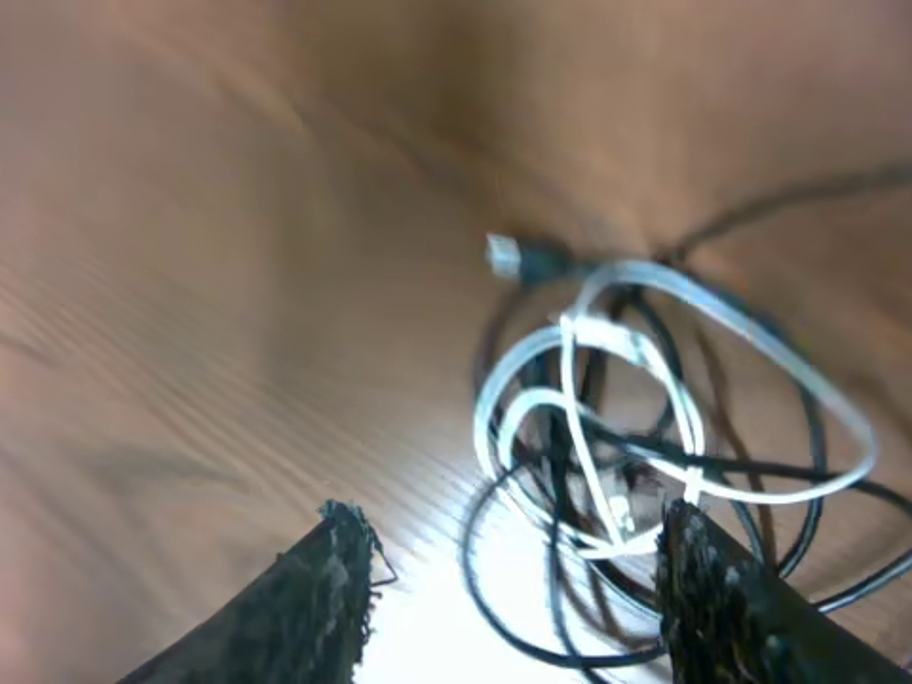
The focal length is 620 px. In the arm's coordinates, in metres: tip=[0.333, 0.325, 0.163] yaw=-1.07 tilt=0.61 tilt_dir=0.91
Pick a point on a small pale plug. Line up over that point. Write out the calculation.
Small pale plug: pixel (506, 251)
Spot straight below the gripper: (612, 473)
Gap right in the image ≈ -0.046 m
Gap up in the image ≈ 0.098 m
Image right, in the arm's axes = (cos(yaw), sin(yaw)) = (cos(-1.07), sin(-1.07)) = (0.480, -0.877)
Image up, in the arm's axes = (-sin(yaw), cos(yaw)) = (0.877, 0.480)
Move = gap right × image right + gap up × image up = -0.046 × (0.480, -0.877) + 0.098 × (0.877, 0.480) = (0.064, 0.087) m
Target = tip + move = (0.333, 0.325) + (0.064, 0.087) = (0.397, 0.412) m
Length of the move = √(0.064² + 0.087²) = 0.108 m
Lined up already (within 0.02 m)? 0.108 ≥ 0.02, so no
